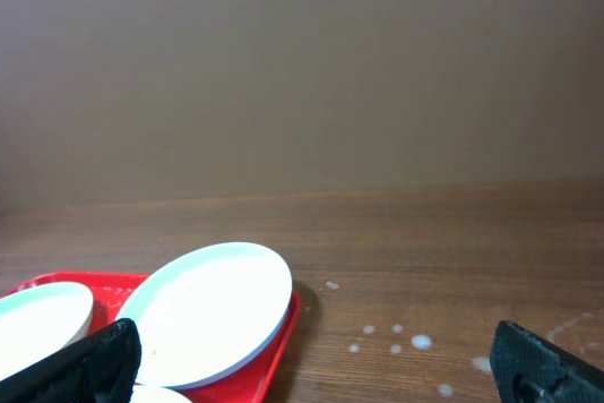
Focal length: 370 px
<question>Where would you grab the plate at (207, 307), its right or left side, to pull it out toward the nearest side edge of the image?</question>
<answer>Left.</answer>
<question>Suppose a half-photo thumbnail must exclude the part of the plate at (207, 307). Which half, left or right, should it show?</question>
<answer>Right.</answer>
